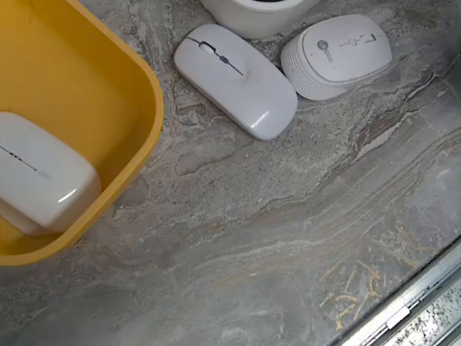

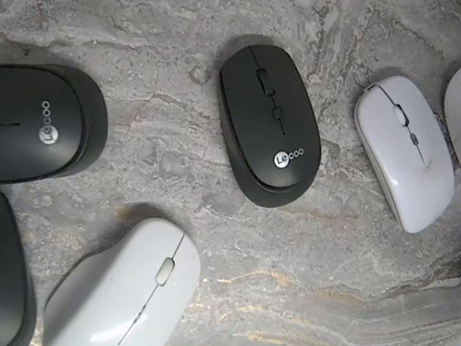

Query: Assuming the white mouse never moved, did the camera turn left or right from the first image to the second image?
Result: Left
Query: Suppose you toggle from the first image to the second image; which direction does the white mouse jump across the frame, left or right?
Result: Right
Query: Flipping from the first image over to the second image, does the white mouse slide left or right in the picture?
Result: Right
